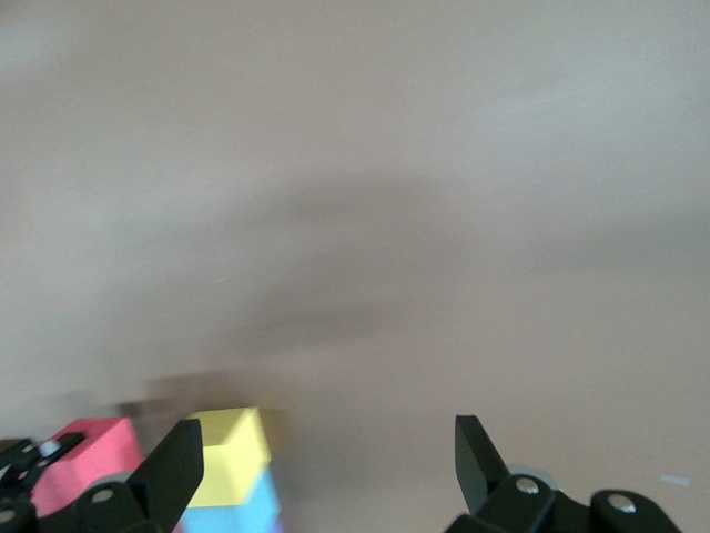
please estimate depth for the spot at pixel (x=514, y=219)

33.9 centimeters

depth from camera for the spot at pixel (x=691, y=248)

32.4 centimeters

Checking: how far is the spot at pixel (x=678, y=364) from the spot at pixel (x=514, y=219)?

18.1 centimeters

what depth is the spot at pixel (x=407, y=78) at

32.6 centimeters

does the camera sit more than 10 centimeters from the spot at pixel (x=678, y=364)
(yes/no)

yes

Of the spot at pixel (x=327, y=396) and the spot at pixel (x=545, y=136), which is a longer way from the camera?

the spot at pixel (x=327, y=396)

